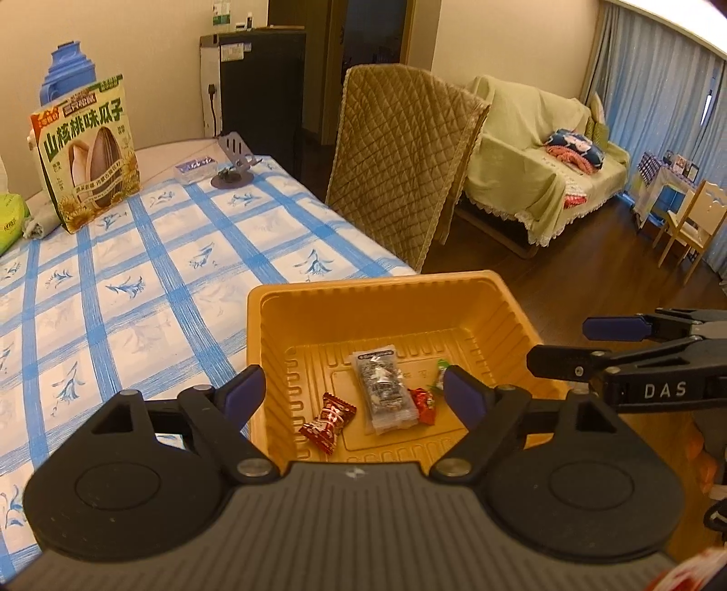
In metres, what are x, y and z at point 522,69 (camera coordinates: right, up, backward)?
(1.319, 1.715, -2.024)

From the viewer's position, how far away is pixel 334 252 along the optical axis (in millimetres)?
479

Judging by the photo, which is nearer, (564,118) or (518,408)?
(518,408)

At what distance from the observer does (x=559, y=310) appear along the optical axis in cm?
155.6

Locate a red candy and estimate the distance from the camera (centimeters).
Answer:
[328,421], 27.7 centimeters

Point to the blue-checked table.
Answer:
(136, 273)

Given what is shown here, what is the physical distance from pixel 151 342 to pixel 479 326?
1.243 ft

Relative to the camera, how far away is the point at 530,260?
184.0 centimetres

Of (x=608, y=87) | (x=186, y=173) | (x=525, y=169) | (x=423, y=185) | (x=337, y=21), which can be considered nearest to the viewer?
(x=186, y=173)

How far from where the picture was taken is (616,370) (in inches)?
4.89

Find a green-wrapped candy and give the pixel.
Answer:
[441, 371]

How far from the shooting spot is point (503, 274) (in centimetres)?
171.4

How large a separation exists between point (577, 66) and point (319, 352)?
4116 millimetres

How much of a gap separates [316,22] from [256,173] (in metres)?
2.441

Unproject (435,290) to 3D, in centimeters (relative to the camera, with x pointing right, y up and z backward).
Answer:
(8.8, -0.3, -35.9)

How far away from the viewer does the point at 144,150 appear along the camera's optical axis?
740 mm

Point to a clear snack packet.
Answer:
(384, 391)

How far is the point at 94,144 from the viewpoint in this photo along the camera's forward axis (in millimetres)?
433

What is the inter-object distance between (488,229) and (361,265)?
1724mm

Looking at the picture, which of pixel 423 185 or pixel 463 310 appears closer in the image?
pixel 463 310

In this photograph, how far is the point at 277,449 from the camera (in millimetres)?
228

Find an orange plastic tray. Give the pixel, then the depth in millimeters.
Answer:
(364, 296), 342 millimeters
